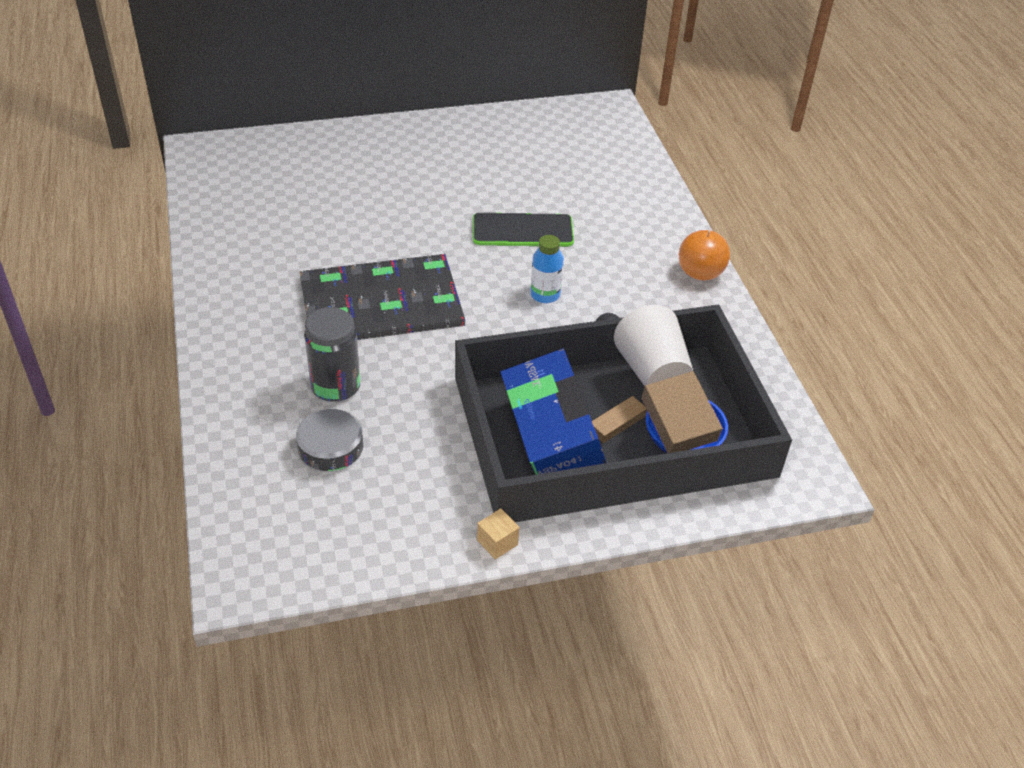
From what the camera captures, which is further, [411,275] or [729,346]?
[411,275]

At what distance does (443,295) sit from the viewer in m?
1.691

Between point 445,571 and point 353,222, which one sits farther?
point 353,222

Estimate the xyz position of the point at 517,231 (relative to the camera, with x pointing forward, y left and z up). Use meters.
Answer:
(1.811, -0.009, 0.243)

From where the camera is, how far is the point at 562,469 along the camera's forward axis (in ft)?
4.689

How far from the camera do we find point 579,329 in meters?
1.562

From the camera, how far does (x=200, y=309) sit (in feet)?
5.471

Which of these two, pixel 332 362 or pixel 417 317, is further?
pixel 417 317

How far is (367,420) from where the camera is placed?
1528 millimetres

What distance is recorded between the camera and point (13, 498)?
2192 mm

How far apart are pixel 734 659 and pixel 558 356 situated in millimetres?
798

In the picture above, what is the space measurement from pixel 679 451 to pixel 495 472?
9.68 inches

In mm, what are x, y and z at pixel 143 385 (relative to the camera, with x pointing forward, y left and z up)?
(2412, 781, -3)

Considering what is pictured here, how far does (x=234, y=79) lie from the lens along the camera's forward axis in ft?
6.325

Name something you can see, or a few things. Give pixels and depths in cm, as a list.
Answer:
- can [329,440]: 145.5 cm
- jar [332,354]: 147.8 cm

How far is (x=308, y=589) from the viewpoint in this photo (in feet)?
4.393

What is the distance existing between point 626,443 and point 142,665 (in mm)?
988

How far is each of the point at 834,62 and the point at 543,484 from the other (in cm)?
253.5
